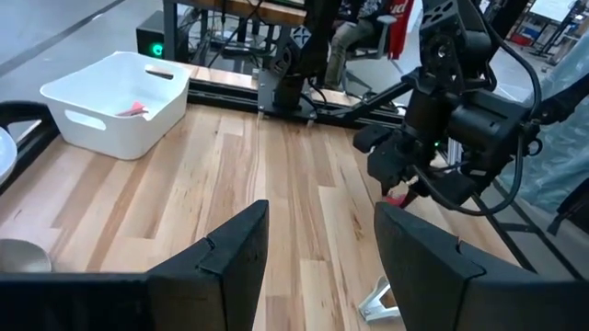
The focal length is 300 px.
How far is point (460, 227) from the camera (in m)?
0.504
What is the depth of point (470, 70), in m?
0.350
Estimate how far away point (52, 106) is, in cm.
39.8
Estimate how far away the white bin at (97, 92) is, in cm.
46.4
